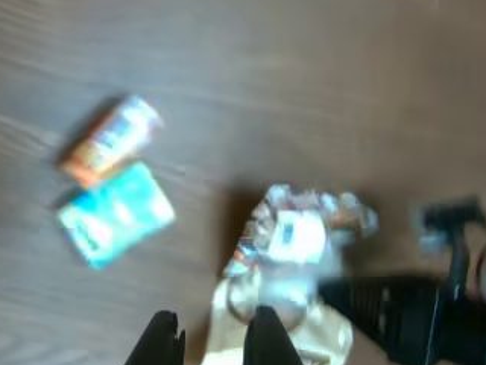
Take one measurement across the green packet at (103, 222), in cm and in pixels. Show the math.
Actual size ≈ 7.5 cm
Edges: (73, 243), (158, 187)
Size in pixels = √((158 - 73)² + (243 - 187)²) = 102 px
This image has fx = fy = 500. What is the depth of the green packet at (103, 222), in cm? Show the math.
Depth = focal length · actual size / size in pixels = 500 · 7.5 / 102 = 36.8 cm
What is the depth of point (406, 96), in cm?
48.5
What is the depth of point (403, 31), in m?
0.480
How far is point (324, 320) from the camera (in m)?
0.460
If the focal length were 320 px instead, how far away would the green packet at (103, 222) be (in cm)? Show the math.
Depth = focal length · actual size / size in pixels = 320 · 7.5 / 102 = 23.5 cm
